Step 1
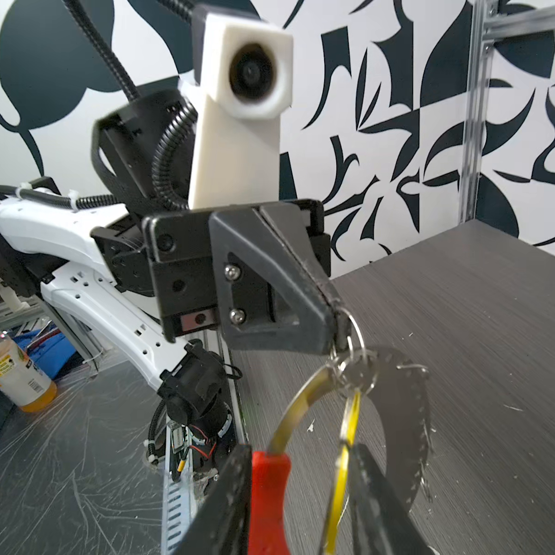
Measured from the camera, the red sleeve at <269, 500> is 0.070 m away.
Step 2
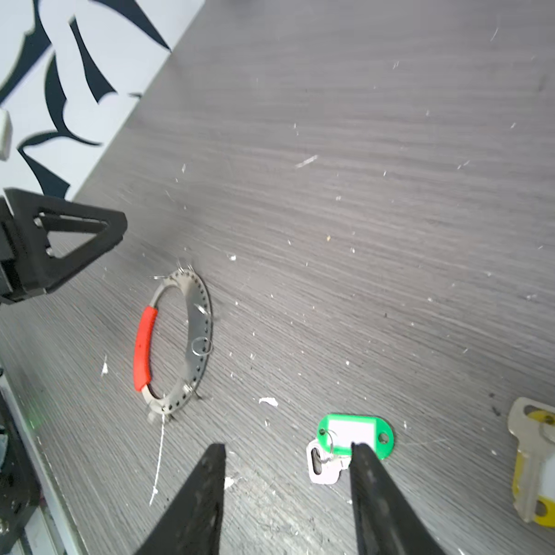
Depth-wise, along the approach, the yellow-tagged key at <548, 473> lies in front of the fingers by 0.033 m.
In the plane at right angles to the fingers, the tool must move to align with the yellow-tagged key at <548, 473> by 0.129 m right and 0.059 m down.
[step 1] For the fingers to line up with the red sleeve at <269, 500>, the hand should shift 0.006 m left.
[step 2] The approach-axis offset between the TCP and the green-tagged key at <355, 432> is 0.074 m.
